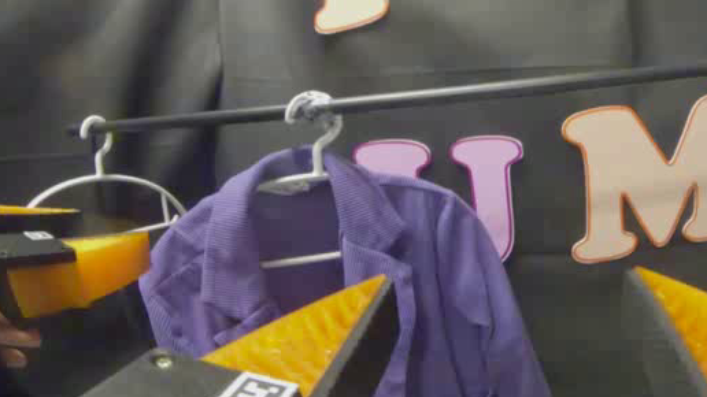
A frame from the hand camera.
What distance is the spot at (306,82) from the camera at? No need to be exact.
roughly 0.86 m

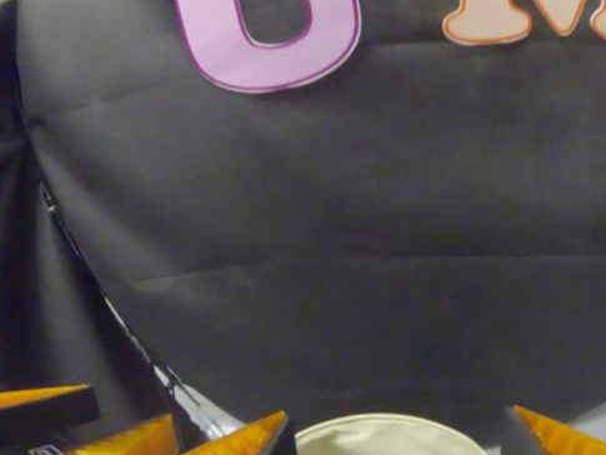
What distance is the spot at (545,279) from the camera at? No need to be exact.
roughly 0.54 m

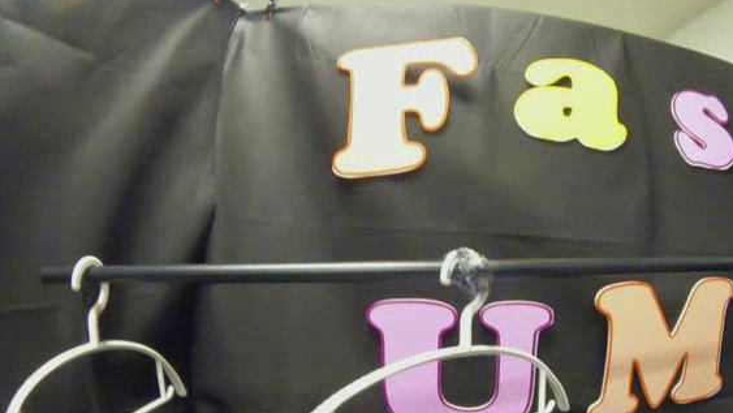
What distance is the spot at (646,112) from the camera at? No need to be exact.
roughly 0.72 m

